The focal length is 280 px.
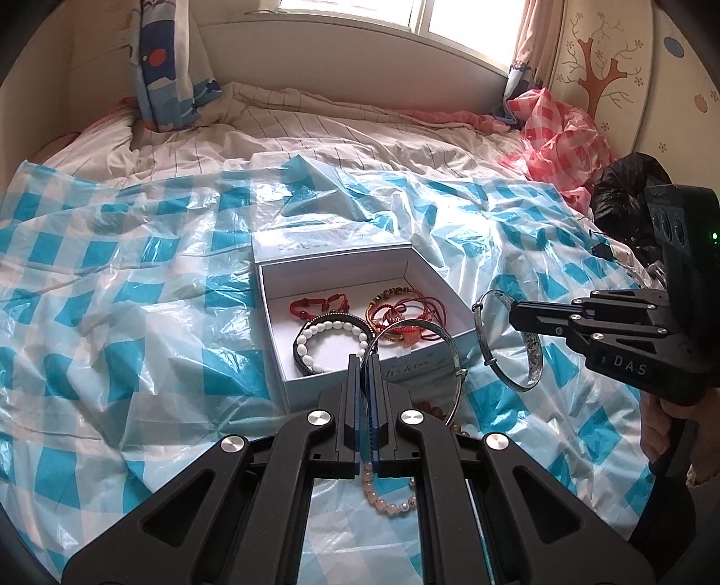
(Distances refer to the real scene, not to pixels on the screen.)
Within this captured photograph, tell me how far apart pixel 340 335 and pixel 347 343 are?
1.0 centimetres

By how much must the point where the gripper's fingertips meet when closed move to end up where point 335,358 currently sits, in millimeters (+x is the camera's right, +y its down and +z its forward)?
(-20, 25, 115)

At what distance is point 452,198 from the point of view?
0.525m

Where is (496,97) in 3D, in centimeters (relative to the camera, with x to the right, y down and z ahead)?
(69.5, -98.2, 100.9)

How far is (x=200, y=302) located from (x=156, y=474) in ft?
0.591

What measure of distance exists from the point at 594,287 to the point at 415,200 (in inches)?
14.53

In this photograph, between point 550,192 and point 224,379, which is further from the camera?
point 550,192

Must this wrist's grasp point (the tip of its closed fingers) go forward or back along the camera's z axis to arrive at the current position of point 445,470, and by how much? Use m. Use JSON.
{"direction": "back", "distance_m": 0.072}

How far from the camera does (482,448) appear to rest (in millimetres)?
66

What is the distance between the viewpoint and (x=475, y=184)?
2.039 ft

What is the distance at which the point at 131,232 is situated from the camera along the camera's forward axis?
31.8cm

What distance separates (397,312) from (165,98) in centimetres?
83.5

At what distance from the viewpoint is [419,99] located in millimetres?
941

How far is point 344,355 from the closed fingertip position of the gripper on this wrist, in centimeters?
12.2

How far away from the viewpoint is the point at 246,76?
676 millimetres

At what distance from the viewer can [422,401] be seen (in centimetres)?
22.5

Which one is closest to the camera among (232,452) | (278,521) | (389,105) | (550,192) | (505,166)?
(278,521)

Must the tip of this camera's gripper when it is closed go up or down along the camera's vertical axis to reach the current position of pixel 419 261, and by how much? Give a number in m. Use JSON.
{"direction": "up", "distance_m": 0.071}

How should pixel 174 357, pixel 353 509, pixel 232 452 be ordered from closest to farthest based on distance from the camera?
pixel 232 452 < pixel 353 509 < pixel 174 357

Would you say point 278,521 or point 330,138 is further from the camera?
point 330,138

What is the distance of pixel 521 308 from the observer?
17.0 centimetres

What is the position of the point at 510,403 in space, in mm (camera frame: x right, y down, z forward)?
(153, 110, 231)

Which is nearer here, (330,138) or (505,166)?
(330,138)

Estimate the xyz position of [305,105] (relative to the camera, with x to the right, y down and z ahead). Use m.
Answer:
(-0.177, -0.630, 0.764)

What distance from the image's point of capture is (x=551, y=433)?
7.55 inches

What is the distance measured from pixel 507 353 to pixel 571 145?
1065mm

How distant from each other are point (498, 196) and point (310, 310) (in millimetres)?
588
